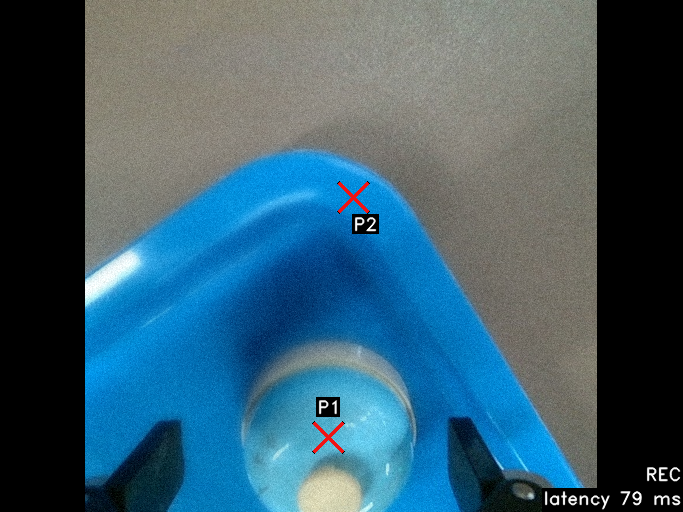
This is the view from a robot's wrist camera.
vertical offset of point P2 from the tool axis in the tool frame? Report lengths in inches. 3.2 up
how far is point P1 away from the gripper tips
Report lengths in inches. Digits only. 1.1
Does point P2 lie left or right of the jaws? right
